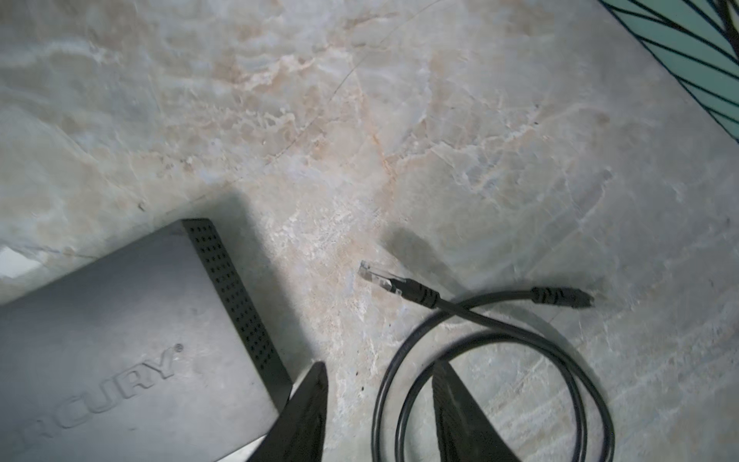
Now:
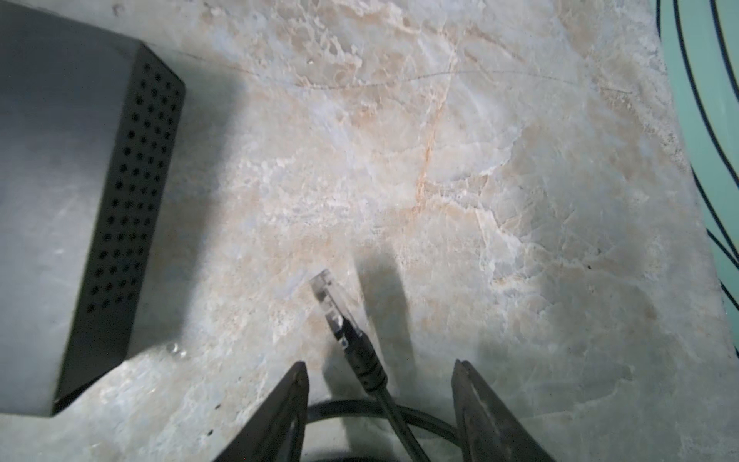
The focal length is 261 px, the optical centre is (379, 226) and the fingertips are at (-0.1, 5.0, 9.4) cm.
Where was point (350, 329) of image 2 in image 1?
[397, 282]
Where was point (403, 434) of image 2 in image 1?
[471, 317]
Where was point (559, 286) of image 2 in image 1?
[521, 153]
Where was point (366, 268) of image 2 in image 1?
[386, 240]
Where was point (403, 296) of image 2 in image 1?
[420, 239]
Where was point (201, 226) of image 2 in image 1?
[278, 288]
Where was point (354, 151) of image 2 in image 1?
[329, 176]
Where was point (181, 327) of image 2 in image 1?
[308, 348]
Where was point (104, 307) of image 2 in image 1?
[266, 363]
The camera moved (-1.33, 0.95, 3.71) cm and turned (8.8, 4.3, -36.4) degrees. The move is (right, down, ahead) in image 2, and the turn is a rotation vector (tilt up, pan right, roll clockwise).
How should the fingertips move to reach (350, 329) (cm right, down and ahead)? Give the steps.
Match in image 1: (397, 282)
Lens distortion: small, but non-square pixels can throw off triangulation
Depth by eye ≈ 9.0 cm
Right of the camera ≈ -1.0 cm
Down from the camera ≈ 3.3 cm
Offset = (right, down, depth) − fingertips = (-1.0, 3.3, 9.0) − (-0.1, 5.0, 9.4) = (-0.9, -1.7, -0.4) cm
If I closed now, would that point be between the fingertips? maybe
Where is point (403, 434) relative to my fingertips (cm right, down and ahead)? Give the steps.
Match in image 1: (471, 317)
Lens distortion: small, but non-square pixels can throw off triangulation
Depth by eye ≈ 10.2 cm
Right of the camera ≈ 0.9 cm
Down from the camera ≈ 7.6 cm
Offset = (right, down, depth) − fingertips = (0.9, 7.6, 10.2) − (-0.1, 5.0, 9.4) = (1.0, 2.6, 0.8) cm
If I closed now, would that point be between the fingertips? no
